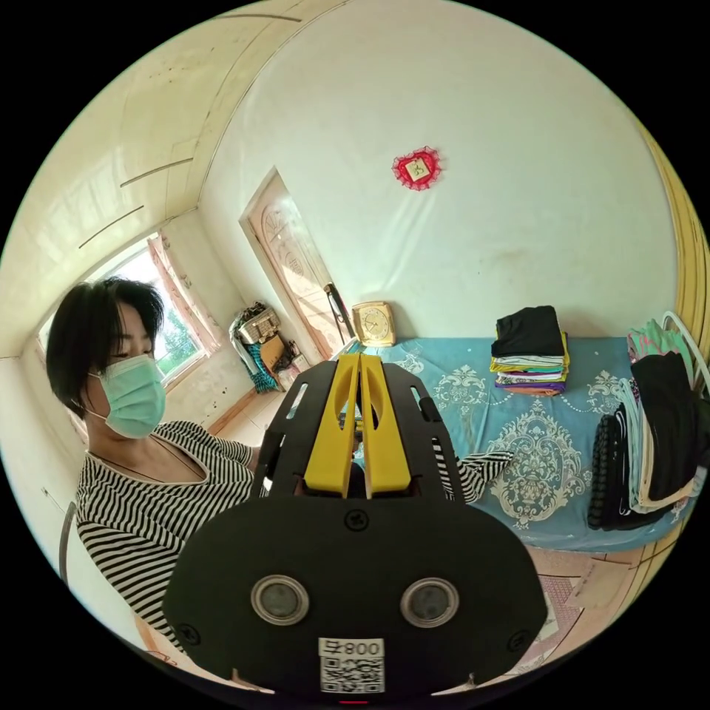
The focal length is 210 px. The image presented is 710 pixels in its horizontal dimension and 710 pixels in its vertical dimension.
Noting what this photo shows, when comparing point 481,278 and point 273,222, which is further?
point 273,222

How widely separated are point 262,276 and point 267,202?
1.016 meters

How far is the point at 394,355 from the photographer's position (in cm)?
163.7

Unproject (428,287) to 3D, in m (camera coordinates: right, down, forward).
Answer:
(0.497, -0.521, 1.369)

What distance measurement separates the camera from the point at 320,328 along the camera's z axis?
8.745 feet

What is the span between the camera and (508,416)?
2.609 ft

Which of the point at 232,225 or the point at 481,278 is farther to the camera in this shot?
the point at 232,225

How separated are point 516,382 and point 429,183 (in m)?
1.207

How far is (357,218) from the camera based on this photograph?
1325 millimetres

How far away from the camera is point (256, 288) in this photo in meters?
2.790

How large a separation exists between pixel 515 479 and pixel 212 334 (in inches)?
152.85

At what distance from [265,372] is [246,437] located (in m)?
1.052

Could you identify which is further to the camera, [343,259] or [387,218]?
[343,259]

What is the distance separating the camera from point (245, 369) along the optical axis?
3390 mm

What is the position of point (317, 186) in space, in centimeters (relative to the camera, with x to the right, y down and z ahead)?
(-32.4, -138.4, 128.2)

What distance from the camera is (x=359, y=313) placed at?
1848 millimetres

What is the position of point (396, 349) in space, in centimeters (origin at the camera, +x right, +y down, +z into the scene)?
(31.7, -9.5, 169.8)

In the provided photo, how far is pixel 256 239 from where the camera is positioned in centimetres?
222.9

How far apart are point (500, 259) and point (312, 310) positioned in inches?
82.33

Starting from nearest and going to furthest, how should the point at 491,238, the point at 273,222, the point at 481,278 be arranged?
1. the point at 491,238
2. the point at 481,278
3. the point at 273,222

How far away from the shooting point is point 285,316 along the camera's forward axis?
279.9 cm

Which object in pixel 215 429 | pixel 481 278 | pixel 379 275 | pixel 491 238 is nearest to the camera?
pixel 491 238

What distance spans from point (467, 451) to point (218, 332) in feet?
11.991
